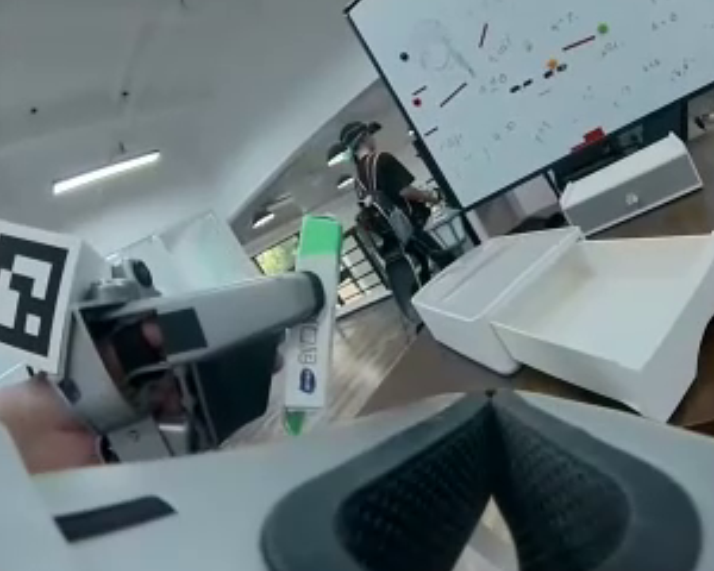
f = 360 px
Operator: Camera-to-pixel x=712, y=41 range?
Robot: It's 19.4 in away.
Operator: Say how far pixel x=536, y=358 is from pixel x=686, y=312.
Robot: Just about 6.2 in.
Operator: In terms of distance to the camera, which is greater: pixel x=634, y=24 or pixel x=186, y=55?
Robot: Probably pixel x=186, y=55.
